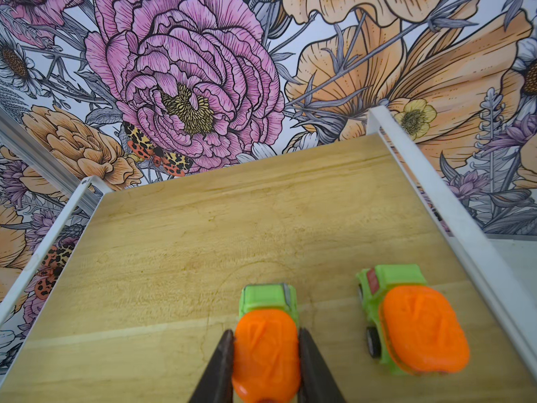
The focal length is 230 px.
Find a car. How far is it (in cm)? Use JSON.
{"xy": [417, 340], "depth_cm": 8.2}
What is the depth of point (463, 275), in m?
0.12
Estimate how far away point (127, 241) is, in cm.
19.8
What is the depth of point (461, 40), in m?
0.27
